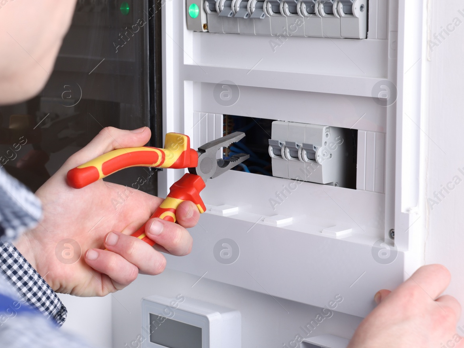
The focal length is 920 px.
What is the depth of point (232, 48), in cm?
80.6
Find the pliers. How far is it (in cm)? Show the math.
Pixel: (165, 159)
Endpoints: (67, 180), (247, 157)
Apparent size = sqrt((247 - 67)**2 + (180 - 157)**2) = 181 px
Real size ~ 15.0 cm
Depth = focal length * real size / apparent size = 920 * 15.0 / 181 = 76.2 cm
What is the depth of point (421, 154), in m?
0.71
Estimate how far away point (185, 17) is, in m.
0.83
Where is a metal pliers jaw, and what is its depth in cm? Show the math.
Pixel: (214, 163)
Endpoints: (192, 173), (245, 135)
Apparent size = sqrt((245 - 192)**2 + (173 - 135)**2) = 65 px
Real size ~ 5.6 cm
Depth = focal length * real size / apparent size = 920 * 5.6 / 65 = 79.3 cm
